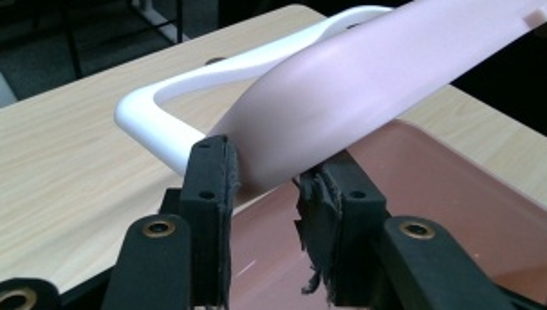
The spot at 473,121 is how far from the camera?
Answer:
It's about 54.0 centimeters away.
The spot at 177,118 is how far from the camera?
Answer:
It's about 47.2 centimeters away.
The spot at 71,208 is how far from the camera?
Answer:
It's about 36.3 centimeters away.
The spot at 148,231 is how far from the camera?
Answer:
It's about 6.8 centimeters away.
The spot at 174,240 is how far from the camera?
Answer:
It's about 6.6 centimeters away.
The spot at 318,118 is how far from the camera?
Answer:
It's about 8.5 centimeters away.
